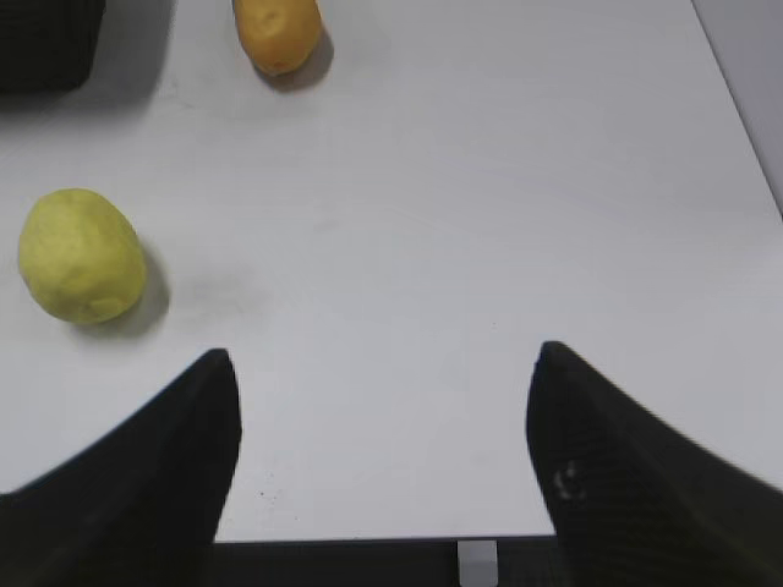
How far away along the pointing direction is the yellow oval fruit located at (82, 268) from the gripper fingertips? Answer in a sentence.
Projected onto the approach axis, the distance from the fingertips to the yellow oval fruit located at (82, 268) comes to 19.5cm.
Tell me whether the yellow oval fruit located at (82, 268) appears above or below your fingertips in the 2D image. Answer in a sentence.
In the 2D image, the yellow oval fruit located at (82, 268) is above the fingertips.
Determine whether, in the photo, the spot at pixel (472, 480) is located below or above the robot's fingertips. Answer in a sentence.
In the photo, the spot at pixel (472, 480) is below the robot's fingertips.
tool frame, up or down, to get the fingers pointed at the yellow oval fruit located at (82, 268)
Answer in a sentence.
In the end effector's frame, the vertical direction toward the yellow oval fruit located at (82, 268) is down.
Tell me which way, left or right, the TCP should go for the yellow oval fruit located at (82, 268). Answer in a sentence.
For alignment with the yellow oval fruit located at (82, 268), the direction of travel is left.
